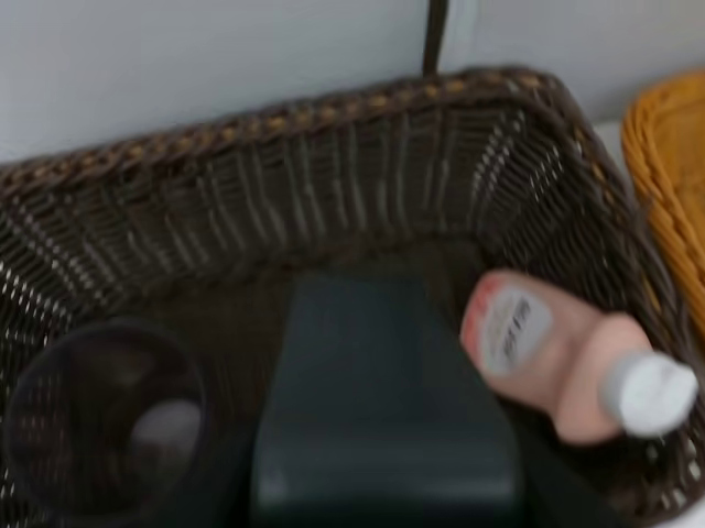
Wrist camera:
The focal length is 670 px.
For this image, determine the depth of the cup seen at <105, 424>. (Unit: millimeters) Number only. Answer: 315
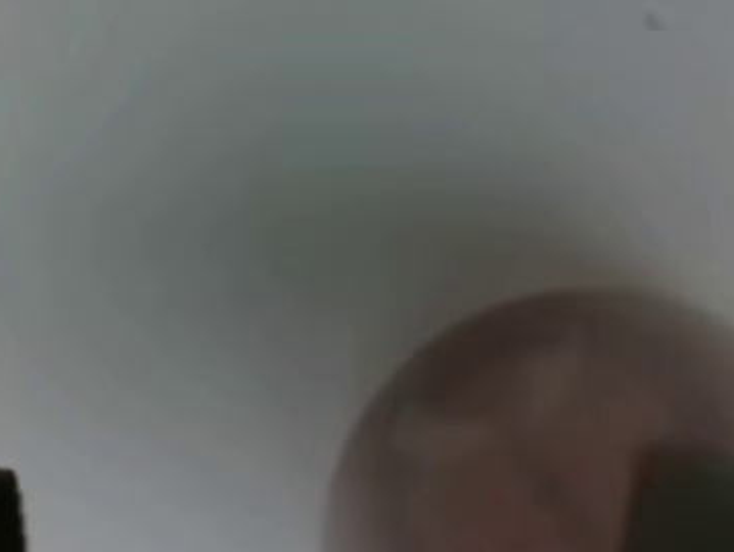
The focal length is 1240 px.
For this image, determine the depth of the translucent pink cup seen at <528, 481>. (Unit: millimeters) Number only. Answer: 166
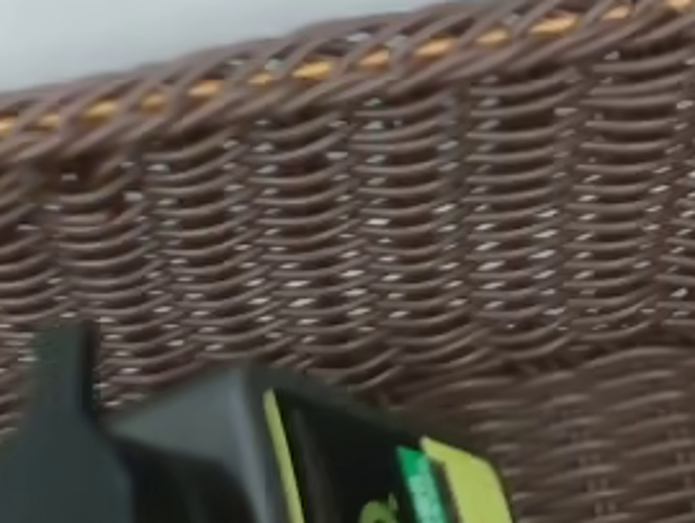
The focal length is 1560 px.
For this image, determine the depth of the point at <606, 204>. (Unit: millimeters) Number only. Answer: 337
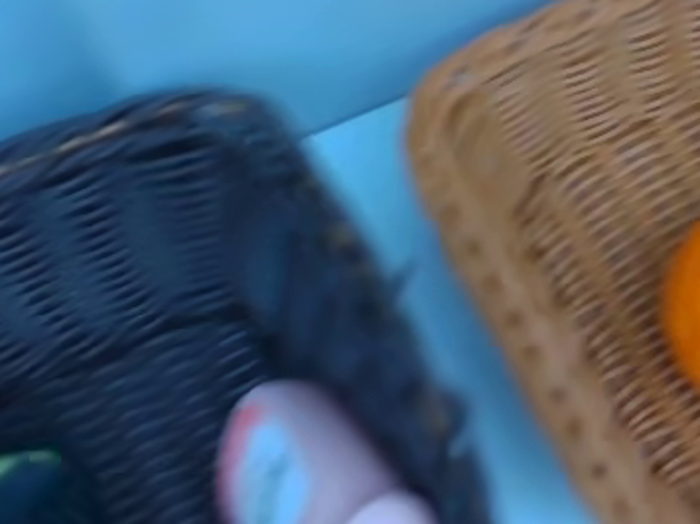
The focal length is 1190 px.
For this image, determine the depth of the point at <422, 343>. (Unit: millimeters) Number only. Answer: 309
